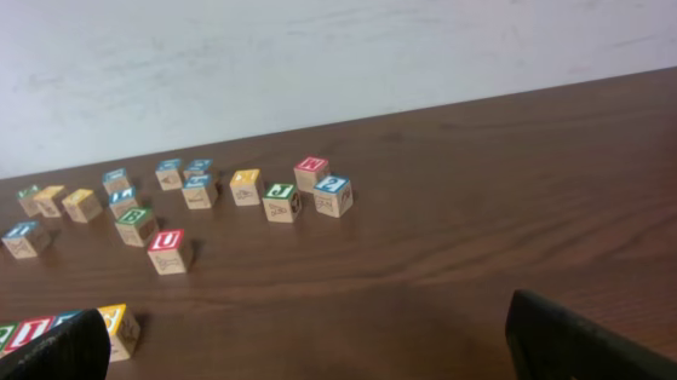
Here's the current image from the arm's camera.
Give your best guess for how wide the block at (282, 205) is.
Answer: My estimate is 3.9 cm.
